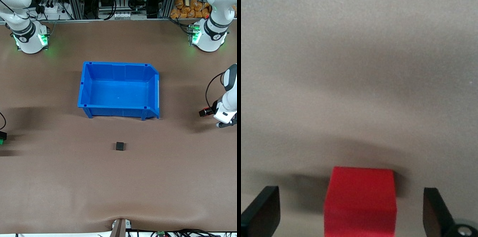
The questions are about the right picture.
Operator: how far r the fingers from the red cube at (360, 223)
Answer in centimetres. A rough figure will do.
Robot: 4 cm
